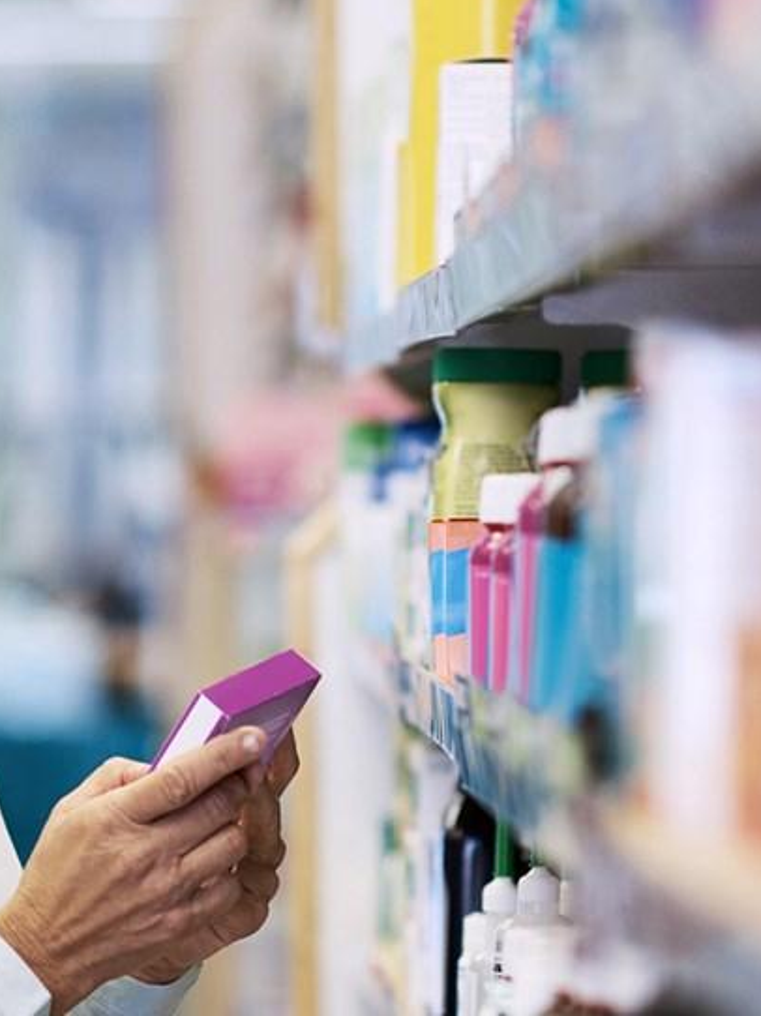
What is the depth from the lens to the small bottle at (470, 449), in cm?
215.0
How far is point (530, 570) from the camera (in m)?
1.887
